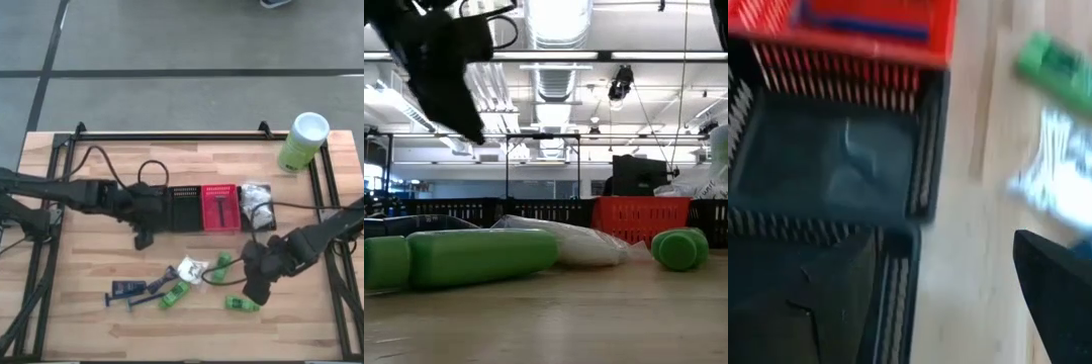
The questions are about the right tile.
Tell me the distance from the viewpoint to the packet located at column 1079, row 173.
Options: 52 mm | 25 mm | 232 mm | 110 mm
232 mm
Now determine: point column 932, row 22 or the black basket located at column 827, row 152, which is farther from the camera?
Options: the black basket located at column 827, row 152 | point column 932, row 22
point column 932, row 22
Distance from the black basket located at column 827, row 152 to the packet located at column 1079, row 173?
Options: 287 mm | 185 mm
185 mm
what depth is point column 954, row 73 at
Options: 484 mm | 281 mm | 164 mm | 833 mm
281 mm
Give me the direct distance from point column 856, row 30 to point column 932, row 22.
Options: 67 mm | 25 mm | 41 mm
67 mm
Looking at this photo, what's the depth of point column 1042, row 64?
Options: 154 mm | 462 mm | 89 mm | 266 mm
266 mm
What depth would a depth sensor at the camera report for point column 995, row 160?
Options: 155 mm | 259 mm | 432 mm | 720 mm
259 mm
